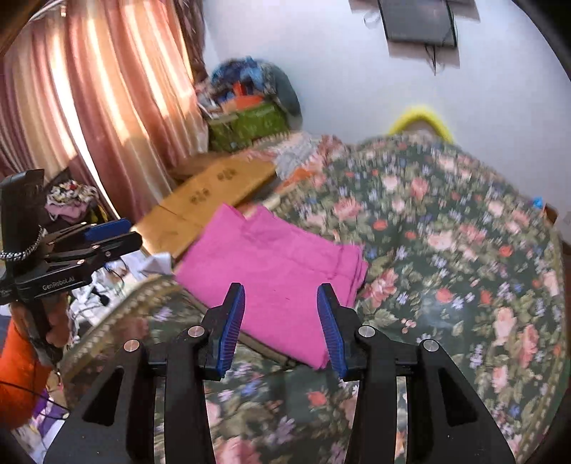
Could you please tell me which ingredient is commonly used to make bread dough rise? Yeast
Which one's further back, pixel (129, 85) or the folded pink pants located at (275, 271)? Pixel (129, 85)
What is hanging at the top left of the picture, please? It is a brown striped curtain hanging by the window.
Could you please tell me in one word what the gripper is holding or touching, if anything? Nothing
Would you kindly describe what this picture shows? A folded piece of pink clothing lies on a bed with a dark floral cover, with two black gripper fingers in the foreground, a robotic arm at the left and a curtain and white wall behind.
